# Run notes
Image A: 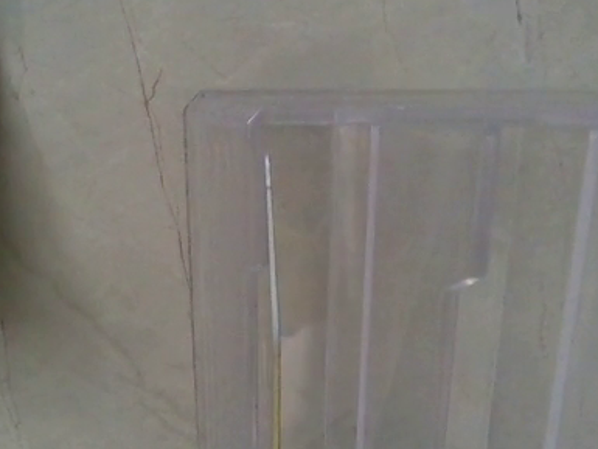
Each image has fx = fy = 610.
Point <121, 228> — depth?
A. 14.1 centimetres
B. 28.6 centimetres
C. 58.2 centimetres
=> A. 14.1 centimetres
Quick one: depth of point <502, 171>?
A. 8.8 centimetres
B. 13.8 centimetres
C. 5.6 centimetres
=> B. 13.8 centimetres
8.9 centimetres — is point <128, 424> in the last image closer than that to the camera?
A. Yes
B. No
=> B. No
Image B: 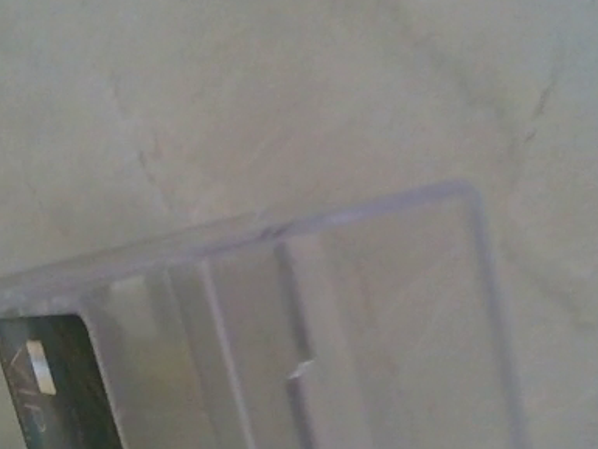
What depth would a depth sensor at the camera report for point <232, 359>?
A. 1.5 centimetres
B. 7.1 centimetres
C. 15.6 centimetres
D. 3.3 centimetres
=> C. 15.6 centimetres
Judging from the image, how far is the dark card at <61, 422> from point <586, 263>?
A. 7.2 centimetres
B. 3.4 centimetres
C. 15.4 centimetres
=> C. 15.4 centimetres
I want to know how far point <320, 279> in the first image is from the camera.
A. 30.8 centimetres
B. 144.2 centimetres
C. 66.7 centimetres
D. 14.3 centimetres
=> D. 14.3 centimetres
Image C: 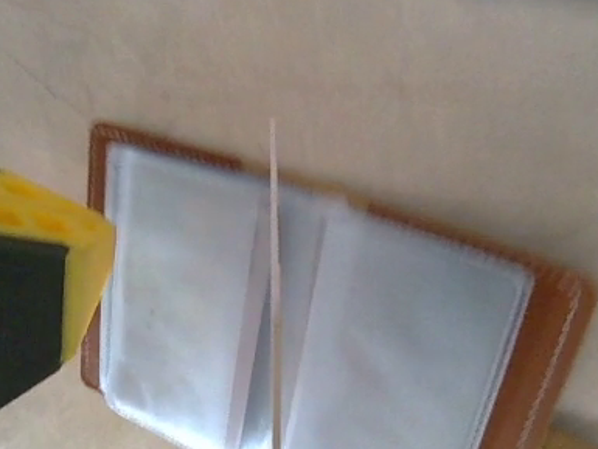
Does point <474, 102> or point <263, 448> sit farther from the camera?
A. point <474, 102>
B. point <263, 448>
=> B. point <263, 448>
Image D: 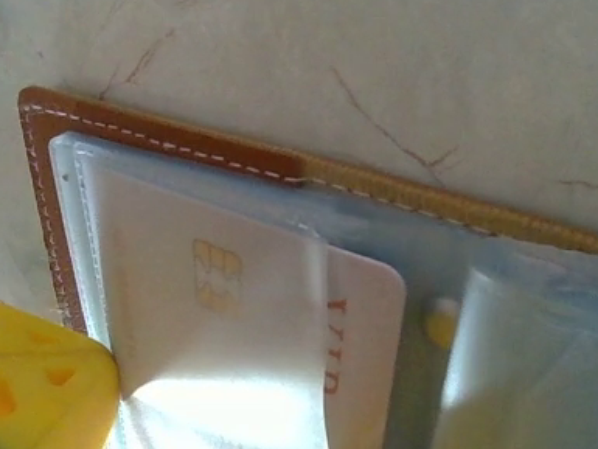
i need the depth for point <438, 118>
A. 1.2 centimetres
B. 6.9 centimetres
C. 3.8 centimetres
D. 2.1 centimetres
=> B. 6.9 centimetres
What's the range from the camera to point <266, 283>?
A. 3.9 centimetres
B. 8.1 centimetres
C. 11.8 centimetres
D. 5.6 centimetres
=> B. 8.1 centimetres
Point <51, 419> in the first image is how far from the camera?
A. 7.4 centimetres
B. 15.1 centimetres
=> B. 15.1 centimetres
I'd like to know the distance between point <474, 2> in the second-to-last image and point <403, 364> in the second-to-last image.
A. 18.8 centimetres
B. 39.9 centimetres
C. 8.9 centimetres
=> C. 8.9 centimetres
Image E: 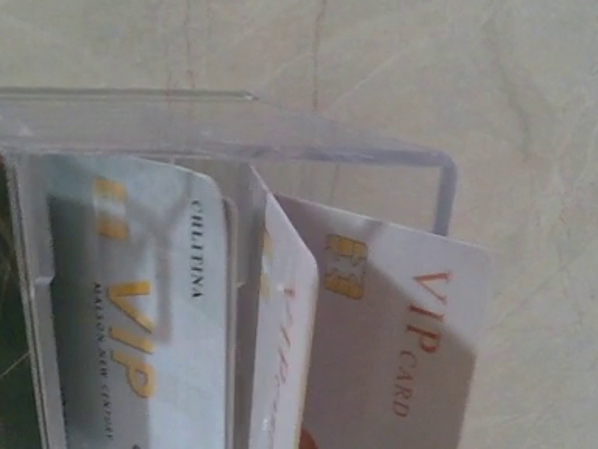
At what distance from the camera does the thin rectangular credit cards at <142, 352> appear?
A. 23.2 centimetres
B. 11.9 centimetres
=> B. 11.9 centimetres
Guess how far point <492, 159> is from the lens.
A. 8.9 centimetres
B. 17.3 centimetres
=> B. 17.3 centimetres
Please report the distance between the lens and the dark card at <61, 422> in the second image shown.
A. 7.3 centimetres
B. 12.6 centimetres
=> B. 12.6 centimetres
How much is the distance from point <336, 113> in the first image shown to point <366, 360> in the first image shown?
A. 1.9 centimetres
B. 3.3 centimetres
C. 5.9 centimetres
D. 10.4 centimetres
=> C. 5.9 centimetres
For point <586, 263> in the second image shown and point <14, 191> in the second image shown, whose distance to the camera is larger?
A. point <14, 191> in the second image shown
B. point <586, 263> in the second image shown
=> B. point <586, 263> in the second image shown
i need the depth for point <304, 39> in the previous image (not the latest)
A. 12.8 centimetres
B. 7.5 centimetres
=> B. 7.5 centimetres
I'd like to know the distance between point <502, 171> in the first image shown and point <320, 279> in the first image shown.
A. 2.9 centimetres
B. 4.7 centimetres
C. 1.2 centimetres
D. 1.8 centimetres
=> B. 4.7 centimetres
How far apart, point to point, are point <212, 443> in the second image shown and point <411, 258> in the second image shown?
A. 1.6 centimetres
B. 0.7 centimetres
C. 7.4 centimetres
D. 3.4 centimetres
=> C. 7.4 centimetres
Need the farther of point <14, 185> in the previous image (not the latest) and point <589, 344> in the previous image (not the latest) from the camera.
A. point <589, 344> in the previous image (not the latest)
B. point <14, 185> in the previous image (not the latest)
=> B. point <14, 185> in the previous image (not the latest)
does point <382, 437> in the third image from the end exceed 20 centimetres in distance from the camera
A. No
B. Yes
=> A. No
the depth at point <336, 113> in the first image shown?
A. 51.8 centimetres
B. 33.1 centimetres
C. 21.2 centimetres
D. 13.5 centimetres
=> D. 13.5 centimetres
